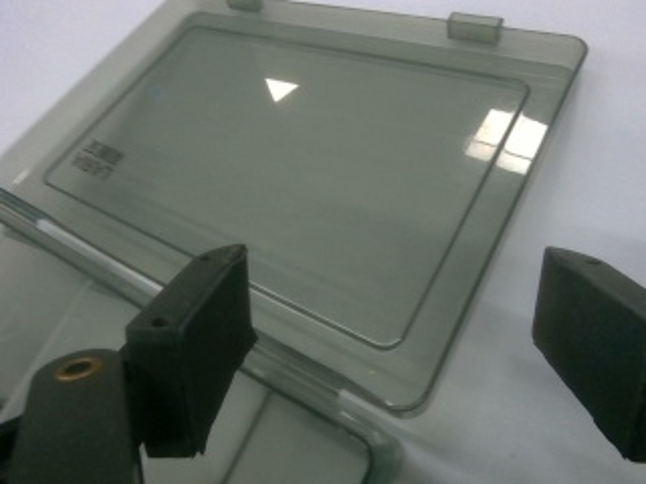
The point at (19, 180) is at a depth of 23.5 cm.
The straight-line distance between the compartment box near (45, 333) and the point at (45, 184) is 8.4 cm.
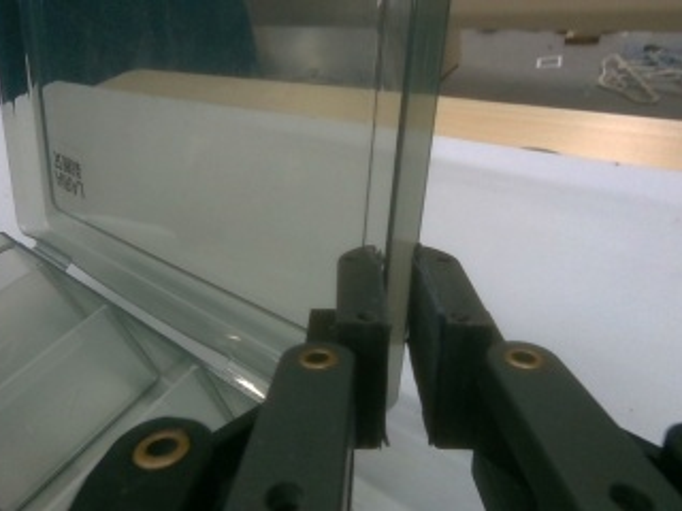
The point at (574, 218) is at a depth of 20.7 cm.
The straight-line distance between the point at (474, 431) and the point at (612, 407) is 8.9 cm.
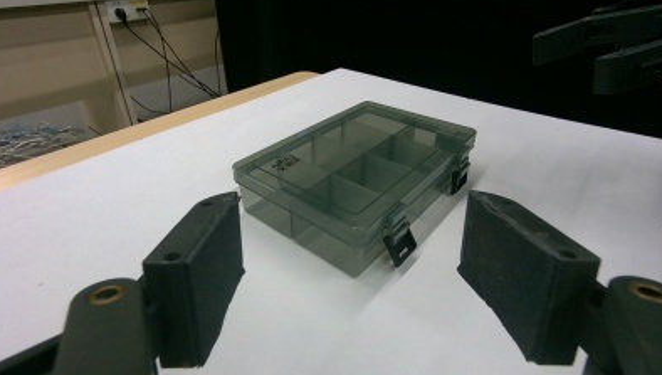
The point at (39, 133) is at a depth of 189.6 cm.
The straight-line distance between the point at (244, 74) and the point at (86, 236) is 140.3 cm.
